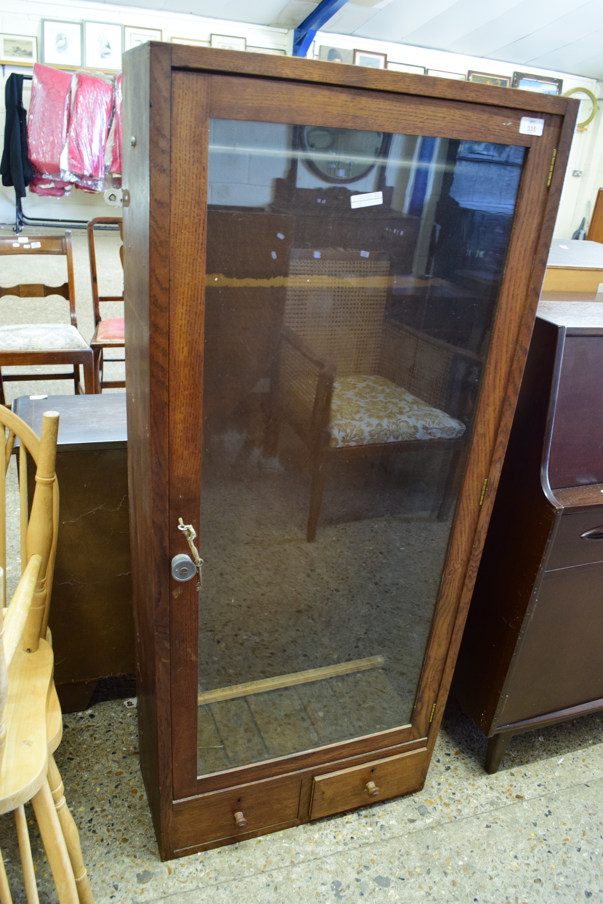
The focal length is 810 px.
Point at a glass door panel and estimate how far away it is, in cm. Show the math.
Location: (333, 418)
Edges: (288, 752), (374, 133)
Apparent size = sqrt((374 - 288)**2 + (752 - 133)**2) = 625 px
True size ~ 101.1 cm
Depth = focal length * true size / apparent size = 810 * 101.1 / 625 = 131.0 cm
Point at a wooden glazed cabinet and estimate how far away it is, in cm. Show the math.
Location: (282, 423)
Edges: (269, 828), (352, 69)
Apparent size = sqrt((352 - 269)**2 + (828 - 69)**2) = 764 px
True size ~ 120.8 cm
Depth = focal length * true size / apparent size = 810 * 120.8 / 764 = 128.1 cm
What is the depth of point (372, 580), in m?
1.519
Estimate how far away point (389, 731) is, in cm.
162.8
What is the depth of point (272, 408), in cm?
126.3
